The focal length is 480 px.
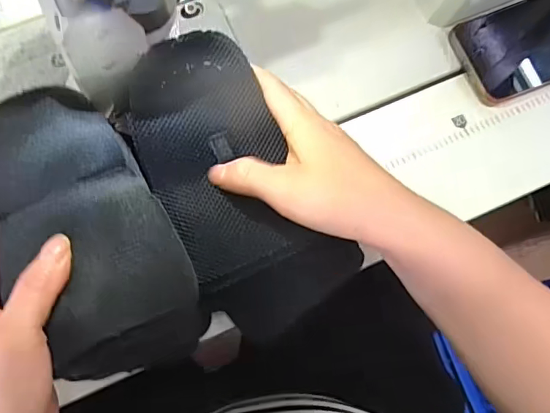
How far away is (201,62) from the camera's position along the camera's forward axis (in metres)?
0.287

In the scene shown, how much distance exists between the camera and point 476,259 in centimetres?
27.2

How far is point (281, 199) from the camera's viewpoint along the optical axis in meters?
0.273

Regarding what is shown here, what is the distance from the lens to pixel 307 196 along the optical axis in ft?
0.886

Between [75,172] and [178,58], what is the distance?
0.301ft

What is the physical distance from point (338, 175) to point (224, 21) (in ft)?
0.653

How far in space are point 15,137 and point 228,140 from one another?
0.124m

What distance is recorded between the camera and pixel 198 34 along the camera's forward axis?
0.283m

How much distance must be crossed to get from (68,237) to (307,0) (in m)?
0.285

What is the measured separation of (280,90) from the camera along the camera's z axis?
30.4 centimetres

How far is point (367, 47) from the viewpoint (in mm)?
413

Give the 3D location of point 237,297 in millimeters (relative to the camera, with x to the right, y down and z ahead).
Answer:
(-27, 64, 337)

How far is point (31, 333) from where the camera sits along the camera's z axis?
22.2 centimetres

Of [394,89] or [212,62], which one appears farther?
[394,89]

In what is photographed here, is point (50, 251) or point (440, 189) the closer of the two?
point (50, 251)

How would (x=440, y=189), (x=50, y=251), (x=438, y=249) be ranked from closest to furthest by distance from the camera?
1. (x=50, y=251)
2. (x=438, y=249)
3. (x=440, y=189)

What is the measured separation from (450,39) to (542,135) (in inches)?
4.33

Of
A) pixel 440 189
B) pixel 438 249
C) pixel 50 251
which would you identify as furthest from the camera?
pixel 440 189

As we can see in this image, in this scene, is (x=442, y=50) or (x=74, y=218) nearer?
(x=74, y=218)

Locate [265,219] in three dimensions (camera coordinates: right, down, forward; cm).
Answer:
(-0.6, 0.8, 29.7)

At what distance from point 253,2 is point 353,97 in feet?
0.383

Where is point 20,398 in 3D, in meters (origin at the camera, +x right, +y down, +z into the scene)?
(-0.120, 0.090, 0.213)

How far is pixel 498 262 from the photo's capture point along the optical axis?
276 mm
